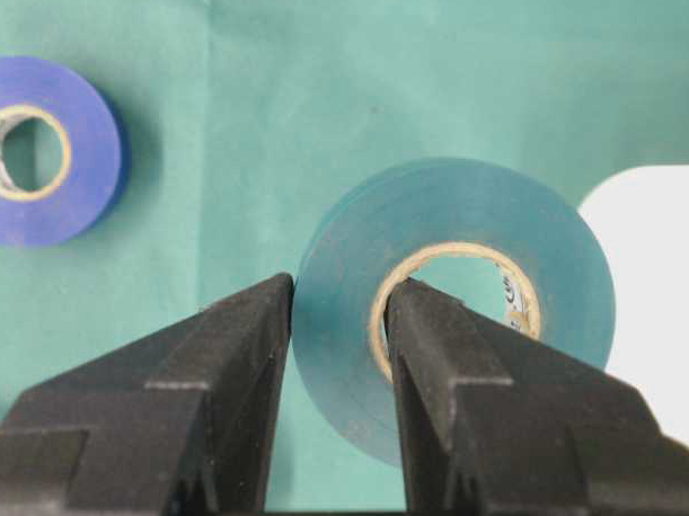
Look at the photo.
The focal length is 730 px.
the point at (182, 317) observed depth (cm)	30.3
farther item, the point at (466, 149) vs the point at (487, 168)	point at (466, 149)
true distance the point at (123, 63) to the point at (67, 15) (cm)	2.7
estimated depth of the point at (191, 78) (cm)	28.9
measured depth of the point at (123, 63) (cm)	28.7
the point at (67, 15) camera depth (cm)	28.3
